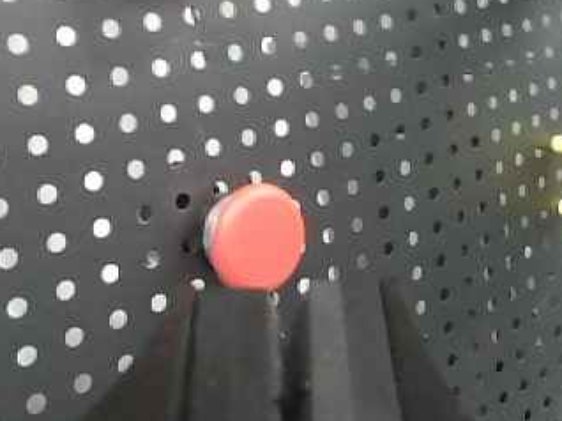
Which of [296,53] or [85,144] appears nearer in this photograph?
[85,144]

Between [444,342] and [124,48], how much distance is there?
20.2 centimetres

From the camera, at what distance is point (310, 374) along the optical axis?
94 millimetres

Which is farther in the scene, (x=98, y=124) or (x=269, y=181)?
(x=269, y=181)

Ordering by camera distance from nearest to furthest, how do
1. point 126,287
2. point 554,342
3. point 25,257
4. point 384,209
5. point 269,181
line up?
point 25,257 < point 126,287 < point 269,181 < point 384,209 < point 554,342

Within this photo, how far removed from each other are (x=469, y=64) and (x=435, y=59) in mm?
22

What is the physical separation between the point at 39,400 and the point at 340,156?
5.69 inches

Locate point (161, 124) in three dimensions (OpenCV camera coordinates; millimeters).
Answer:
(-41, -29, 297)

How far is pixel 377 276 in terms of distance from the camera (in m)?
0.37

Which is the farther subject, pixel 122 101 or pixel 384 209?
pixel 384 209

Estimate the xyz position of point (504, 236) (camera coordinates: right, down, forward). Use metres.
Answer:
(0.107, 0.012, 0.420)

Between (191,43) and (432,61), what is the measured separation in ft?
0.40

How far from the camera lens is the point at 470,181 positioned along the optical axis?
39.9 centimetres

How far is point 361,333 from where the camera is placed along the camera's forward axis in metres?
0.10

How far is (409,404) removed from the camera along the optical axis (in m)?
0.09

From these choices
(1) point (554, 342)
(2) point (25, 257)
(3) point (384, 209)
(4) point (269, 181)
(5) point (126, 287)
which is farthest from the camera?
(1) point (554, 342)

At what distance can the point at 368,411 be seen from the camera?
8.7 centimetres

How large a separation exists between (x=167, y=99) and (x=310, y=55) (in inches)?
2.59

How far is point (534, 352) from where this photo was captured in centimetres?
44.1

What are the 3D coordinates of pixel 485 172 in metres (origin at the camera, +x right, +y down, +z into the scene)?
(0.095, -0.018, 0.405)

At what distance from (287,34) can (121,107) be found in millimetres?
75

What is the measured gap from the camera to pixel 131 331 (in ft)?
0.98

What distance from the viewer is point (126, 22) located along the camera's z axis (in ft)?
0.93
